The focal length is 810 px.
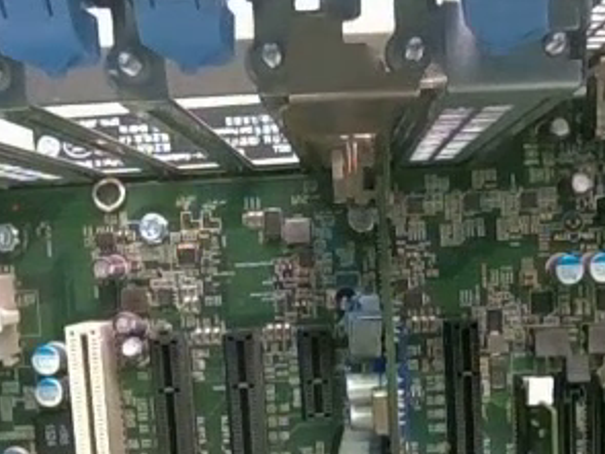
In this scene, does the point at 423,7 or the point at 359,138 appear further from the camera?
the point at 359,138

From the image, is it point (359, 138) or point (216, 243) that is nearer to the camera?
point (359, 138)

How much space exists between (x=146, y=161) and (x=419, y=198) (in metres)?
0.074

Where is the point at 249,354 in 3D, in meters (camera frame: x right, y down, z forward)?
(-0.015, 0.035, 0.224)

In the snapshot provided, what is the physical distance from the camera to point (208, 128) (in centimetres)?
15.6

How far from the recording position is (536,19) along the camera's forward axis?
10.8 cm

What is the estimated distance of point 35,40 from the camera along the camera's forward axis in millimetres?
111

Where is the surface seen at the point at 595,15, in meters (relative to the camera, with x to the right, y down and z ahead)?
(0.058, -0.042, 0.161)

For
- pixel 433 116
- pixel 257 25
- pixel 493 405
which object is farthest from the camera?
pixel 493 405

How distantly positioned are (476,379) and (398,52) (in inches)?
5.00

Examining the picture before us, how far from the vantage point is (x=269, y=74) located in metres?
0.119

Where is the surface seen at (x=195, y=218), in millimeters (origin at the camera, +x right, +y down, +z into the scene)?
(-29, -2, 230)

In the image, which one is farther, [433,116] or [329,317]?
[329,317]

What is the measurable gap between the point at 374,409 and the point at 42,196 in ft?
0.396

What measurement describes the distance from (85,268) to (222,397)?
5.3 centimetres

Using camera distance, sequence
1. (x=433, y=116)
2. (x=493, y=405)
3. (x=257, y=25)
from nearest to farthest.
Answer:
(x=257, y=25), (x=433, y=116), (x=493, y=405)

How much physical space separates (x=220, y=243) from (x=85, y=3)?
0.397ft

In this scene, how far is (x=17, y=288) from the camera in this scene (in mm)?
232

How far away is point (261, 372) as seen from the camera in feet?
0.742

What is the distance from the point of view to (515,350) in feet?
0.732

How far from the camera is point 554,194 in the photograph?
0.224m

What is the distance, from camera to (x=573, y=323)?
0.729 ft

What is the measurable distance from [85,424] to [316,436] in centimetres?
6.3
